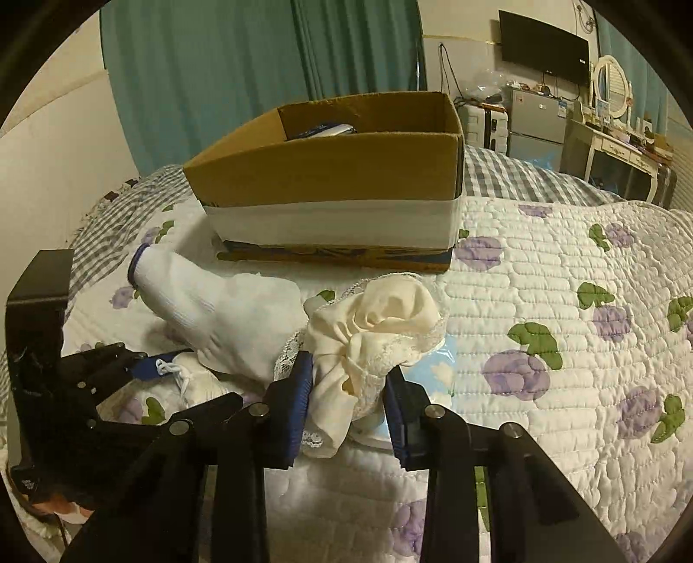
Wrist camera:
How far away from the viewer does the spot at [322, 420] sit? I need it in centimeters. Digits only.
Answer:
9.8
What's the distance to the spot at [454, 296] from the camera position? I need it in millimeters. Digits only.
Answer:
191
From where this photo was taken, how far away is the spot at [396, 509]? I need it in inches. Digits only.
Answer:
3.9
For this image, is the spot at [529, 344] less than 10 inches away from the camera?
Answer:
yes
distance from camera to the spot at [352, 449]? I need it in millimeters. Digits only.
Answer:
127
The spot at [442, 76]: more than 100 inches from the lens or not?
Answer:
no
